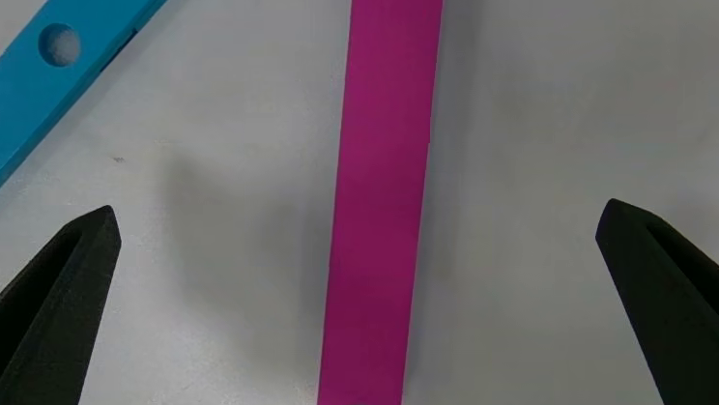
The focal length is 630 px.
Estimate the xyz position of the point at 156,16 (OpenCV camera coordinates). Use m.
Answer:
(-0.051, -0.046, 0.157)

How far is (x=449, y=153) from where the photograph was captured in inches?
6.32

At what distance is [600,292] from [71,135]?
0.460 ft

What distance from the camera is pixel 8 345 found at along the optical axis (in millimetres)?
87

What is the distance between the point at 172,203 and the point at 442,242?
69 millimetres

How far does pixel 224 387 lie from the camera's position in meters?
0.16

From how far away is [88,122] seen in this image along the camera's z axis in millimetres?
157

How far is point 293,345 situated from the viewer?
16.0 centimetres

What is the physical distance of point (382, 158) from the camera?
0.14 m

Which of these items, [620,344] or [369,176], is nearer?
[369,176]

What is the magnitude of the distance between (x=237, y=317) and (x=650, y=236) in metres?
0.10

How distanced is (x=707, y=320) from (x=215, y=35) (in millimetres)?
122

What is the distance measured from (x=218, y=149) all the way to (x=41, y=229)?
51 millimetres

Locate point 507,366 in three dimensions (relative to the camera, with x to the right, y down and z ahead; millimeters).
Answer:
(38, 42, 162)

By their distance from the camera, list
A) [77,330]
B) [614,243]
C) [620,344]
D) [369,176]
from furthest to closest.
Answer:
[620,344], [369,176], [614,243], [77,330]

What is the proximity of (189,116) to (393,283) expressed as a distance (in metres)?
0.07

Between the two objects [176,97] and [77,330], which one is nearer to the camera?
[77,330]

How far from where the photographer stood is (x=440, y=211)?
161mm

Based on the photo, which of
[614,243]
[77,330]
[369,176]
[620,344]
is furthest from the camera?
[620,344]

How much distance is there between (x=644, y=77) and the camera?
16.2cm

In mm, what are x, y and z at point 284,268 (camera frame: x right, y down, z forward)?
(-19, 17, 160)

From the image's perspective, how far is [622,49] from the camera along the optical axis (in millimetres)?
161
